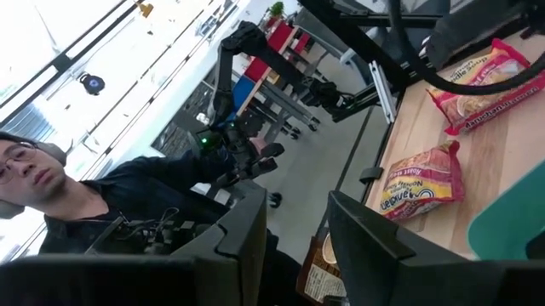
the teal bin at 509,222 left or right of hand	right
